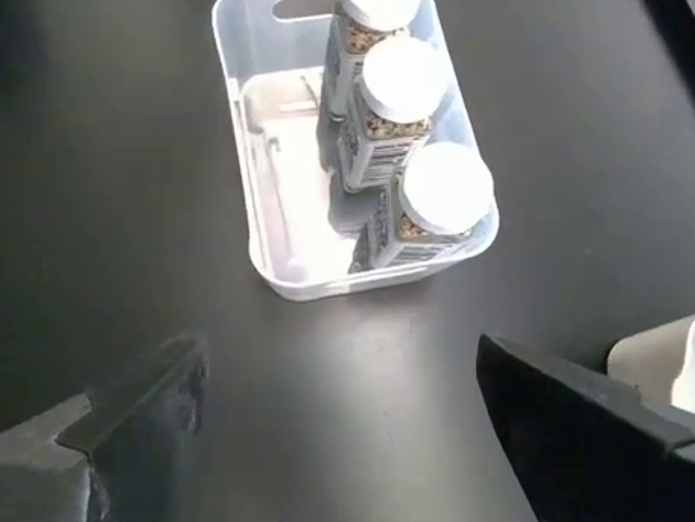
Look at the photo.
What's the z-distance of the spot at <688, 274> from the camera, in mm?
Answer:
Roughly 382 millimetres from the viewpoint.
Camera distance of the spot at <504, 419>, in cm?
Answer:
Close to 9.8 centimetres.
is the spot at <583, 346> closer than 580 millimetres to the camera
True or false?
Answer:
True
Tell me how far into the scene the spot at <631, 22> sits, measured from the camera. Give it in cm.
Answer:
Close to 44.3 centimetres.
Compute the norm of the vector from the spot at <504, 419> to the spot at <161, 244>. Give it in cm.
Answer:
Estimated: 28.6 centimetres.
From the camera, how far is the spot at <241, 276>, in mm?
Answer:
About 333 millimetres.
